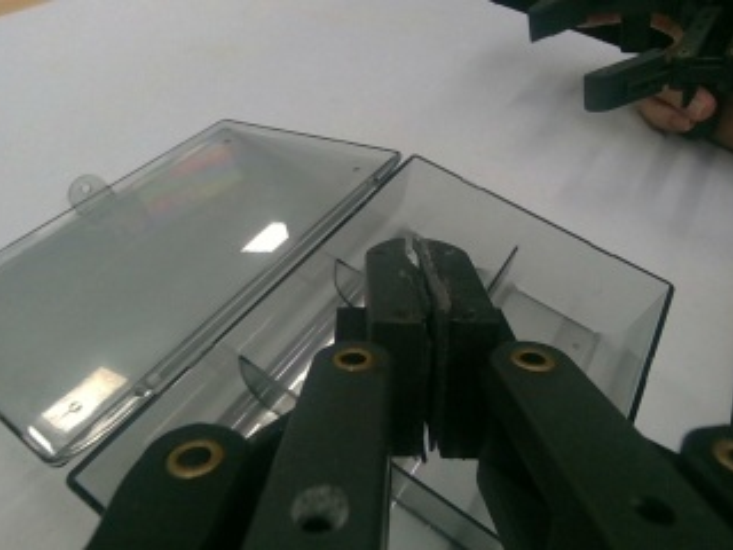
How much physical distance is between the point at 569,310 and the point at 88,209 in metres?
0.239

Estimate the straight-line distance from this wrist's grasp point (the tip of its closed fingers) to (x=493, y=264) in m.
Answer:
0.141

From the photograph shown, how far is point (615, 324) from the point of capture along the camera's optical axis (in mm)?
223

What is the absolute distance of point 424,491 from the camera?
165 millimetres

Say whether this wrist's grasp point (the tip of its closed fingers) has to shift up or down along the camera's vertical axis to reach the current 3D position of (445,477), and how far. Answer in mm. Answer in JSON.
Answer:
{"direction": "down", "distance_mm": 67}

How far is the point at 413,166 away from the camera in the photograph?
9.14 inches

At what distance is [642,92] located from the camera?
0.268 metres

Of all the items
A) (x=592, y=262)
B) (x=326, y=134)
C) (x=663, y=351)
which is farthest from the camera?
(x=326, y=134)

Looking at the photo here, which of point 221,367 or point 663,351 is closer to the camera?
point 221,367

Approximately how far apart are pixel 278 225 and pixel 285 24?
225 millimetres

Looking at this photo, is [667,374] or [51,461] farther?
[667,374]

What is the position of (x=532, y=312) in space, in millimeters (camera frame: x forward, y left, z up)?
(235, -78, -18)

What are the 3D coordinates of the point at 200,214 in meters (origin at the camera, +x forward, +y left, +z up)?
(0.252, 0.085, 0.031)

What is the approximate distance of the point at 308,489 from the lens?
5.1 centimetres

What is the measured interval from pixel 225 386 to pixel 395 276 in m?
0.125

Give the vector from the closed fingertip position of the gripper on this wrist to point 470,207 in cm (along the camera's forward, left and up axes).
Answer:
(11.6, -3.9, 3.9)

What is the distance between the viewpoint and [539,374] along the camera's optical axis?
2.79 inches

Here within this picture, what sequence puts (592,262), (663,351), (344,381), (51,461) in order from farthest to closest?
1. (663,351)
2. (592,262)
3. (51,461)
4. (344,381)

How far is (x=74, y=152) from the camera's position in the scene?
0.271m

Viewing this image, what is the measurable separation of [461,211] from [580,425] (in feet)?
0.592

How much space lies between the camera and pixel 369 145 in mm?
306

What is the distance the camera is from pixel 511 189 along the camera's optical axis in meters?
0.296

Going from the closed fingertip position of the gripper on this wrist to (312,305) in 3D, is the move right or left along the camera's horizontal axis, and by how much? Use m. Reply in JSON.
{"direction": "left", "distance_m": 0.033}

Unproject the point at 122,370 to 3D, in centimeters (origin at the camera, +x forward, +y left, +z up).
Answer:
(19.4, 9.6, -3.7)

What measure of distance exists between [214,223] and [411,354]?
192mm

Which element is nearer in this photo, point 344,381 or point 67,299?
point 344,381

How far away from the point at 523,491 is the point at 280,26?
1.327 feet
